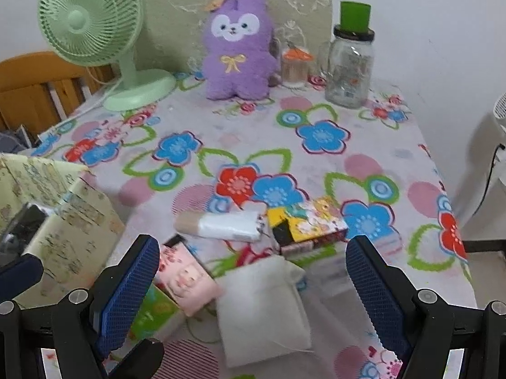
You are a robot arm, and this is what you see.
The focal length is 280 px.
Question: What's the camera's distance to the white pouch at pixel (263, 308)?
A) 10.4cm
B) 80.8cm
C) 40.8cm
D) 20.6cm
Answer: D) 20.6cm

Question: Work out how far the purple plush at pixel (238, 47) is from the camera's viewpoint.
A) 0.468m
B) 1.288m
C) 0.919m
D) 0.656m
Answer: A) 0.468m

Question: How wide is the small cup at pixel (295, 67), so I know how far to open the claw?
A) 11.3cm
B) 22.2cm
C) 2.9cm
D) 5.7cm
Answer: D) 5.7cm

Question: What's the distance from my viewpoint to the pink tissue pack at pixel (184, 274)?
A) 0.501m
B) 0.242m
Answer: B) 0.242m

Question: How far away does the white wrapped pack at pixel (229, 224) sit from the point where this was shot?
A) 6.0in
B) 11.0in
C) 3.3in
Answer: B) 11.0in

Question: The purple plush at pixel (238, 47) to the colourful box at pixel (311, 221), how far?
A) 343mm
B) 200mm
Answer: A) 343mm

